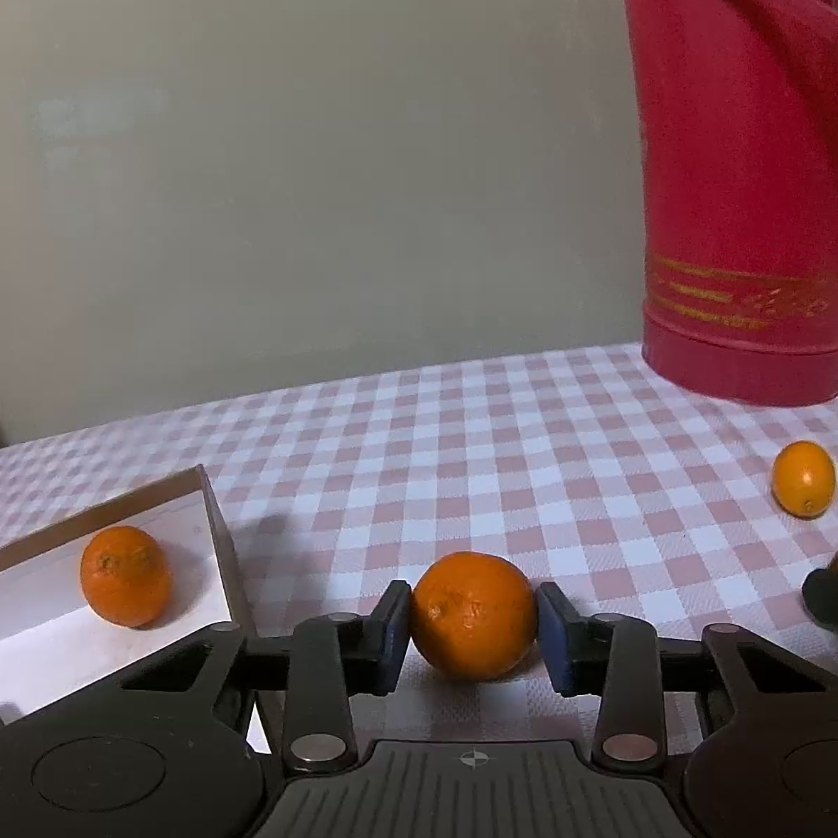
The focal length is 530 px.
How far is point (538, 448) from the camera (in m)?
0.274
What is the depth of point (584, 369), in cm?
35.2
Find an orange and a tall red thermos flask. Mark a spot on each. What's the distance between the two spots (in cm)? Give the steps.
Orange: pixel (473, 605), depth ≈ 13.6 cm
Tall red thermos flask: pixel (757, 185), depth ≈ 22.5 cm
Difference across the image ≈ 24.0 cm
Depth difference = 22.5 − 13.6 = 8.9 cm
Distance = √(difference across the image² + depth difference²) = √(24.0² + 8.9²) = 25.6 cm
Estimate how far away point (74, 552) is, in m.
0.186
